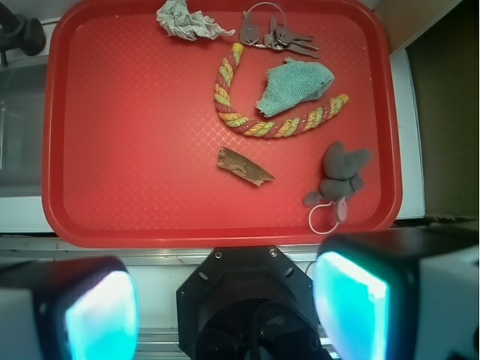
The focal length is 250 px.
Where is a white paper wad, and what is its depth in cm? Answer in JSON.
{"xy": [184, 21], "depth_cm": 27.0}
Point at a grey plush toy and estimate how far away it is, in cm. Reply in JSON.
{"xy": [340, 173], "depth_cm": 26.0}
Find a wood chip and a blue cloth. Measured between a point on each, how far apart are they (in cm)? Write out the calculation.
Wood chip: pixel (245, 166), depth ≈ 27.6 cm
Blue cloth: pixel (293, 87), depth ≈ 26.7 cm
Difference in the image plane ≈ 10.1 cm
Depth difference = 27.6 - 26.7 = 0.9 cm
Distance = sqrt(difference in the image plane^2 + depth difference^2) = sqrt(10.1^2 + 0.9^2) = 10.1 cm
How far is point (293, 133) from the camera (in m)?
0.28
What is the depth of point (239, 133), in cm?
28.9
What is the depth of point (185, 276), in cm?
28.8
